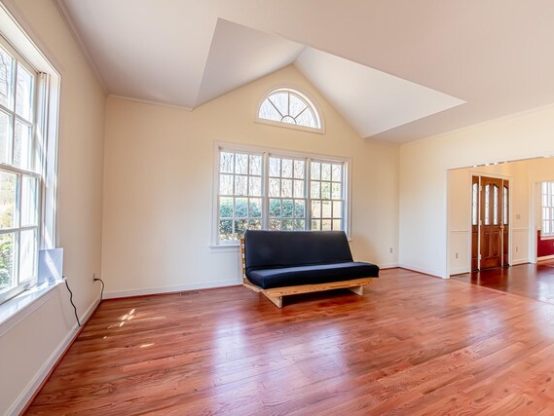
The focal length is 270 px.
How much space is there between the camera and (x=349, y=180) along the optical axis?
4.98 m

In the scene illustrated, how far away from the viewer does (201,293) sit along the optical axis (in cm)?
376

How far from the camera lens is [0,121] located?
5.19ft

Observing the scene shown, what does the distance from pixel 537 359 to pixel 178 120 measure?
15.0 ft

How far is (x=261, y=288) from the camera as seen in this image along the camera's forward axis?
10.6 ft

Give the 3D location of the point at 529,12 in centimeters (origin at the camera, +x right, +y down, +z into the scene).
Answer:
(190, -147, 195)

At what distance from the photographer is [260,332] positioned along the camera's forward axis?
256 cm

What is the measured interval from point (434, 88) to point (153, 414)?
13.1 feet

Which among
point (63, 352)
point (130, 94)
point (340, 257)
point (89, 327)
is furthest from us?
point (340, 257)

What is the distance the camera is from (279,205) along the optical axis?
4.51 m

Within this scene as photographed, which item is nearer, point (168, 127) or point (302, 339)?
point (302, 339)

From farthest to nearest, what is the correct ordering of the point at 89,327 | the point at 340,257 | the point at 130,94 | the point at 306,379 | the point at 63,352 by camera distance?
the point at 340,257
the point at 130,94
the point at 89,327
the point at 63,352
the point at 306,379

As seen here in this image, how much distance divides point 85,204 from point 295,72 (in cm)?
365

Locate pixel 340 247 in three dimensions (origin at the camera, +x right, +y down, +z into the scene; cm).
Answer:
(103, 65, 430)

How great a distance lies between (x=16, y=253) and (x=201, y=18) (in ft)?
6.91

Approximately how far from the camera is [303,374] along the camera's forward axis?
1.89 meters

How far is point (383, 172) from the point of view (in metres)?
5.39

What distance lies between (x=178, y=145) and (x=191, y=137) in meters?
0.21

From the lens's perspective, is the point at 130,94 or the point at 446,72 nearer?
the point at 446,72

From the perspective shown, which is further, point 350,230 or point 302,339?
point 350,230

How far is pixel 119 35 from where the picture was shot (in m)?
2.36

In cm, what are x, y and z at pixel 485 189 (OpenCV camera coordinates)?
(440, -39, 550)

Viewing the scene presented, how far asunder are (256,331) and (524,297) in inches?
146
